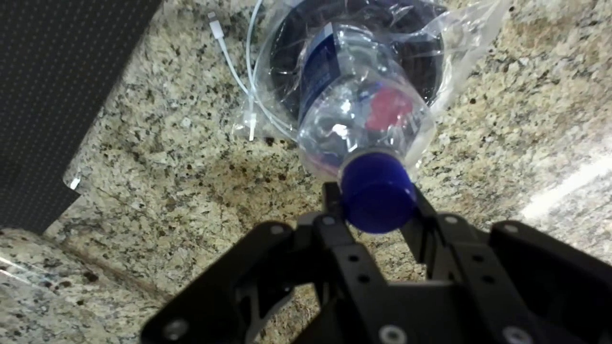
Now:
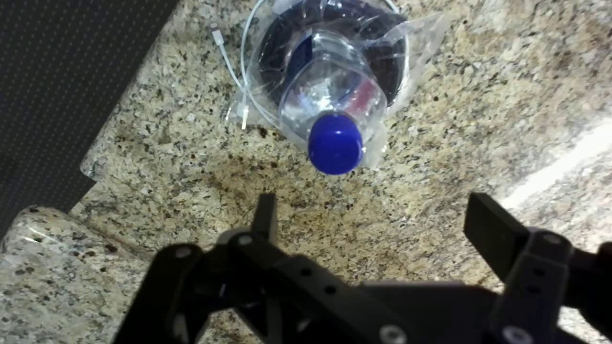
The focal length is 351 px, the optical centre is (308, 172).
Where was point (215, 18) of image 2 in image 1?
[212, 6]
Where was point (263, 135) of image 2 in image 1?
[269, 143]
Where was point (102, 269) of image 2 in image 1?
[79, 302]
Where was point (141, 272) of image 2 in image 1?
[126, 304]
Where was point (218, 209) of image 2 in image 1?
[218, 227]
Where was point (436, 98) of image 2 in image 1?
[473, 101]
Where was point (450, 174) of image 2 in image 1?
[486, 189]
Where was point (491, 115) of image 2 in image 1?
[538, 120]
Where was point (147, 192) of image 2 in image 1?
[138, 206]
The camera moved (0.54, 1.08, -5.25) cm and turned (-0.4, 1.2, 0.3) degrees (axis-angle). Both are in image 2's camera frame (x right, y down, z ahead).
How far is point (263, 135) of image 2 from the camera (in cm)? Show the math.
Match in image 1: (269, 143)
Lens distortion: small
Corrected for the turn = (269, 143) rotated by (0.4, -1.2, -0.3) degrees = (261, 141)
Disparity in y = 141 - 135 = 6 px, too small to triangulate
Estimated depth: about 38.1 cm
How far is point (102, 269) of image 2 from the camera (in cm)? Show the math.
Match in image 1: (79, 302)
Lens distortion: small
Corrected for the turn = (79, 302) rotated by (0.4, -1.2, -0.3) degrees = (70, 302)
Disparity in y = 302 - 269 = 33 px
Pixels from centre = 302 - 172 = 130 px
Depth = (focal length * move down - pixels from centre * move ahead) / disparity = (351 * 1.08 - 130 * (-5.25)) / 33 = (379.08 - (-682.5)) / 33 = 1061.58 / 33 = 32.2 cm
